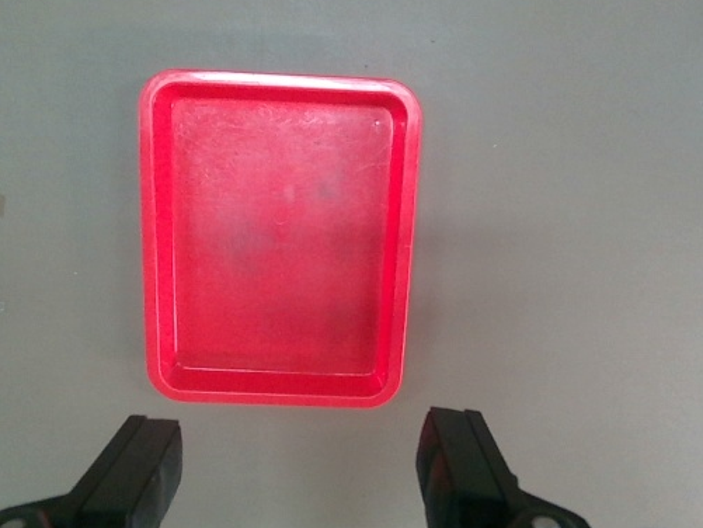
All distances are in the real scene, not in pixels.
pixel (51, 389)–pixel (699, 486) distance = 753 mm
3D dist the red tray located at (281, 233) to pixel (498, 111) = 249 mm
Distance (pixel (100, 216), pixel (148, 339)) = 134 mm
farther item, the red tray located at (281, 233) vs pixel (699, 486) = pixel (699, 486)
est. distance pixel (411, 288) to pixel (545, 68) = 255 mm
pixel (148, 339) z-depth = 550 mm
